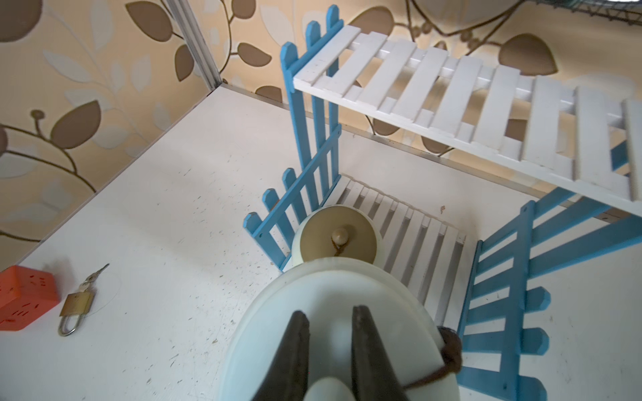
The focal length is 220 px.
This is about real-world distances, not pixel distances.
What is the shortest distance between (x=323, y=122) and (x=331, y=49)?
94 mm

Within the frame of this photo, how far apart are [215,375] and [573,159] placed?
45.5 cm

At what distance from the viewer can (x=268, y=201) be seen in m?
0.277

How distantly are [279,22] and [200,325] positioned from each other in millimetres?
537

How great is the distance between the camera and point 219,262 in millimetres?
403

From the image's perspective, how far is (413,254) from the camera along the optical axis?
15.63 inches

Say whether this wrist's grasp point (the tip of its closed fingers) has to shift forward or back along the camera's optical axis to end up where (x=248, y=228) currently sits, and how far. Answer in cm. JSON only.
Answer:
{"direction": "forward", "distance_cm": 16.3}

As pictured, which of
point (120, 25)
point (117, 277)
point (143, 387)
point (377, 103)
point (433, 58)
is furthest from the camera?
point (120, 25)

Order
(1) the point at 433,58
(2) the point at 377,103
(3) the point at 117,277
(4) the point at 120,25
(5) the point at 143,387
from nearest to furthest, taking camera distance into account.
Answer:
(2) the point at 377,103, (1) the point at 433,58, (5) the point at 143,387, (3) the point at 117,277, (4) the point at 120,25

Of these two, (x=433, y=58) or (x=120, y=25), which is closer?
(x=433, y=58)

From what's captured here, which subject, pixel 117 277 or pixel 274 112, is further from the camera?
pixel 274 112

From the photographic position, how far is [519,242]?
0.277 m

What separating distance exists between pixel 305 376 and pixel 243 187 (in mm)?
458

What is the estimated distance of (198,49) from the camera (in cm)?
60.7

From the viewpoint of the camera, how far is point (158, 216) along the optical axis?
45.0 centimetres

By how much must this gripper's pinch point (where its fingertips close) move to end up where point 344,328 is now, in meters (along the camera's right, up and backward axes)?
(0.008, -0.006, -0.007)

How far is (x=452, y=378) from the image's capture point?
0.101 meters

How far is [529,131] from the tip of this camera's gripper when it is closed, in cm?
19.2

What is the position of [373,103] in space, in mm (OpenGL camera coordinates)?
(39, 72, -187)

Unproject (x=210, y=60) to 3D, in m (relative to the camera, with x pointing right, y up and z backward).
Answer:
(-0.330, 0.359, -0.638)

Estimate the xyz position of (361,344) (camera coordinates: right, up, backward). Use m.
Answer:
(0.011, -0.045, -0.073)

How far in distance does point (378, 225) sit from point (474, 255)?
16.9cm

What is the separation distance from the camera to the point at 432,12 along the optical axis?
343 millimetres

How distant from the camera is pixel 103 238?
429mm

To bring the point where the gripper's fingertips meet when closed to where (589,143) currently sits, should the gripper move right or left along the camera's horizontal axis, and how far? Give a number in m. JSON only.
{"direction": "right", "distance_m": 0.187}

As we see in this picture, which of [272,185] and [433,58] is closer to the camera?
[433,58]

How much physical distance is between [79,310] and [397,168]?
2.008 ft
